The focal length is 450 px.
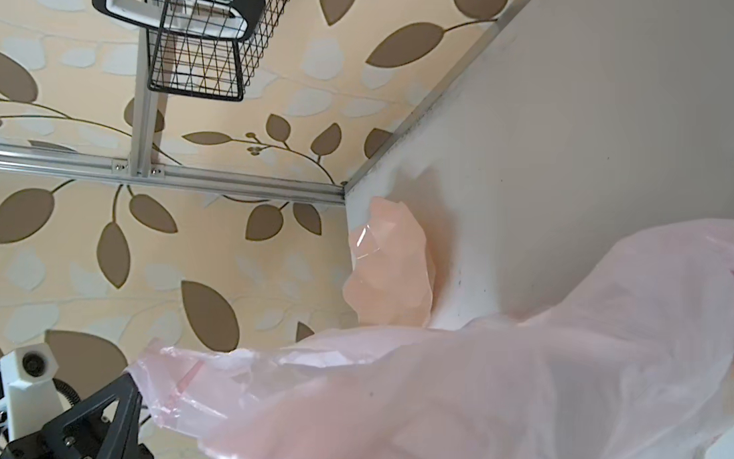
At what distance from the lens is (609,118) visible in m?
0.454

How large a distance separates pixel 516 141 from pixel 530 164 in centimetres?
3.7

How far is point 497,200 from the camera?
577 mm

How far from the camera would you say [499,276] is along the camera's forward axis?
0.564 m

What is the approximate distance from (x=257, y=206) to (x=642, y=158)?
0.732 m

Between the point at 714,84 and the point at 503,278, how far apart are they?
0.269 meters

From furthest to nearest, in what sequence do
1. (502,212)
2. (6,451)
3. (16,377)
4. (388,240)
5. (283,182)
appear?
(283,182), (388,240), (502,212), (16,377), (6,451)

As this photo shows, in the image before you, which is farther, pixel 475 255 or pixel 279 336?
pixel 279 336

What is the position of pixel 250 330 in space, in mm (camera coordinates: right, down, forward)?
(-228, 186, 867)

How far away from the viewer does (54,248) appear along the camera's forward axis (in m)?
0.754

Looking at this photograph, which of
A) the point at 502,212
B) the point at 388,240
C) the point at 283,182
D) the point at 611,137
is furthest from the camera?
the point at 283,182

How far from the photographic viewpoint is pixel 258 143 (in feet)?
2.737

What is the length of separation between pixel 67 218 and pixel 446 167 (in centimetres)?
66.4

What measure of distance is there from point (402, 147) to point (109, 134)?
0.503 meters

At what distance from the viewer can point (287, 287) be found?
0.935 metres

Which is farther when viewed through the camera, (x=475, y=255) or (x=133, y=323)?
(x=133, y=323)

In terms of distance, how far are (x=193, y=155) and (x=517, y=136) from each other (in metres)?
0.589

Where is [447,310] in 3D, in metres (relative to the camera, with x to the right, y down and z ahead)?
(0.113, 0.109, 0.643)

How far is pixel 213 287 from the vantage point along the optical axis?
2.822 ft

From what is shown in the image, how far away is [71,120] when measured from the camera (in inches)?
27.88

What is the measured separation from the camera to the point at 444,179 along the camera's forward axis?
2.205 ft

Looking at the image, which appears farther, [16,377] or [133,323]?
[133,323]

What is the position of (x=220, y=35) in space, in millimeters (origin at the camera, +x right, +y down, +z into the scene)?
(-134, -165, 406)
